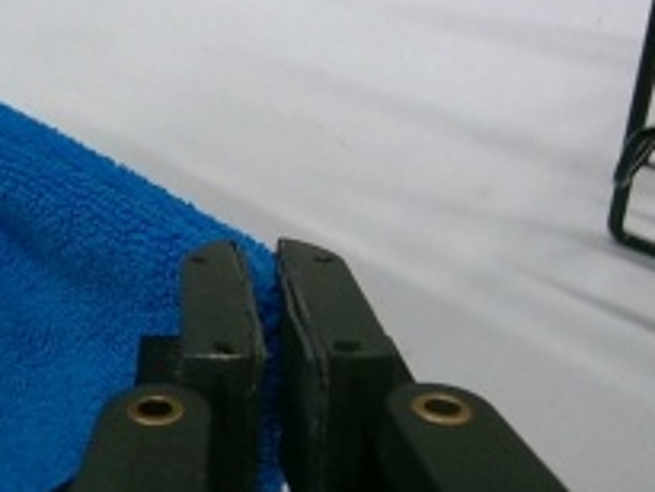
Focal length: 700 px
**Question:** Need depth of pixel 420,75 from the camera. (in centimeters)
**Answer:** Maybe 30.5 cm.

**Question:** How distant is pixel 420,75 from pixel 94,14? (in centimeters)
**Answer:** It's about 20.3 cm.

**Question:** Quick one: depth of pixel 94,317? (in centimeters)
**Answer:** Looks like 12.7 cm.

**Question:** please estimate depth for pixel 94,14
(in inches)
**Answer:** 15.3 in or so.

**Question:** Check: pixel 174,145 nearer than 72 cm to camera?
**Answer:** Yes

